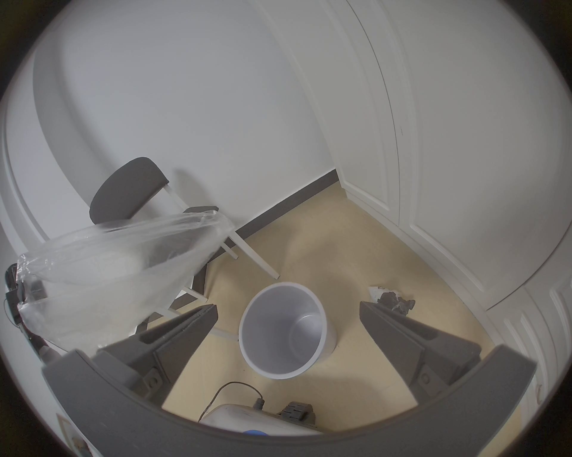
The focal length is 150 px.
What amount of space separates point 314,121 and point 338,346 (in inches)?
40.87

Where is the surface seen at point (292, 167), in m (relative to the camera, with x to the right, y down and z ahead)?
(0.037, -0.362, 0.874)

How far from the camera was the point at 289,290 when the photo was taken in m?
0.396

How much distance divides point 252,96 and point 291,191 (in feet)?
1.920

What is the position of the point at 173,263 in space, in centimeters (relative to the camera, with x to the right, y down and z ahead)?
(-30.6, 9.5, 35.7)

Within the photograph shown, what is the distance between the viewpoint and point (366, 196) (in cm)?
59.7

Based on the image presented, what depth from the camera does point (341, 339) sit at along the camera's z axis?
418 millimetres

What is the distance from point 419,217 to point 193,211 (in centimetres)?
77.7

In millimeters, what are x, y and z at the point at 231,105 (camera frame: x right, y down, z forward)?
(-266, -599, 601)

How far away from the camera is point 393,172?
370mm

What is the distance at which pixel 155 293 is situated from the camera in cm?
31.8

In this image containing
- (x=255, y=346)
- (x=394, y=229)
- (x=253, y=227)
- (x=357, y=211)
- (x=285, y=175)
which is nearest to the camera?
(x=255, y=346)

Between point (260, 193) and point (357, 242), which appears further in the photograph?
point (260, 193)

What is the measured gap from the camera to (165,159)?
636 millimetres

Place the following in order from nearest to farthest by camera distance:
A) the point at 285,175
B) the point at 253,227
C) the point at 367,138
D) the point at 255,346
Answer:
the point at 255,346, the point at 367,138, the point at 285,175, the point at 253,227

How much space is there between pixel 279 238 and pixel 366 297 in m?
0.560

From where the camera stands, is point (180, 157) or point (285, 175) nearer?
point (180, 157)

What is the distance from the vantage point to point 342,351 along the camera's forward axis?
0.389 m

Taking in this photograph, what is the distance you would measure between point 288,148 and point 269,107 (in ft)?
0.791

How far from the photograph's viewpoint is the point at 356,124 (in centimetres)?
38.7

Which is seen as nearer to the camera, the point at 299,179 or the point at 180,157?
the point at 180,157

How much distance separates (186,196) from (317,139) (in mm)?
826

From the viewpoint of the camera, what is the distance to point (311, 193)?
100.6 cm
